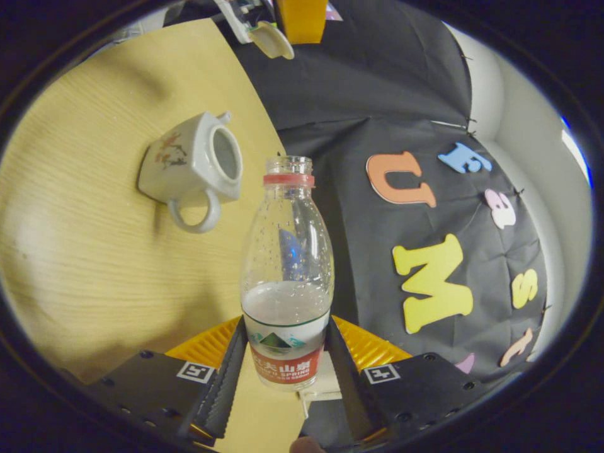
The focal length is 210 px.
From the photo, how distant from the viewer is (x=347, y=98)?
0.92m

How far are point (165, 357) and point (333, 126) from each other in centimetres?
127.0

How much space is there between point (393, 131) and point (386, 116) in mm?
167

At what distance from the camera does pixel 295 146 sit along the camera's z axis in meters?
1.00

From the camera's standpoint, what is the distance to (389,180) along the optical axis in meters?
0.84

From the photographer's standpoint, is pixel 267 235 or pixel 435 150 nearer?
pixel 267 235

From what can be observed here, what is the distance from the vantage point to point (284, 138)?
1.04 m

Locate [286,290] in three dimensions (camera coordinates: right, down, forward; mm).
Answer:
(-8, 40, 105)

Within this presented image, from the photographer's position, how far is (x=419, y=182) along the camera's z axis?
2.724ft

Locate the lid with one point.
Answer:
[271, 38]

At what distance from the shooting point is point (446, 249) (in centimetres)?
65.8

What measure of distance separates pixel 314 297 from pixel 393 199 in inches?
31.43

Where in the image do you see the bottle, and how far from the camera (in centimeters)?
[287,270], 10.5 centimeters

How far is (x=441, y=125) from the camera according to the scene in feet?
3.57

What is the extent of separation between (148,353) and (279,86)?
1.15 metres

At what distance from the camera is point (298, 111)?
3.198 ft

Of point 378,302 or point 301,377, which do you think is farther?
point 378,302

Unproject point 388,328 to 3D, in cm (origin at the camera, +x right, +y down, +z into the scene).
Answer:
(30.0, 38.7, 55.7)
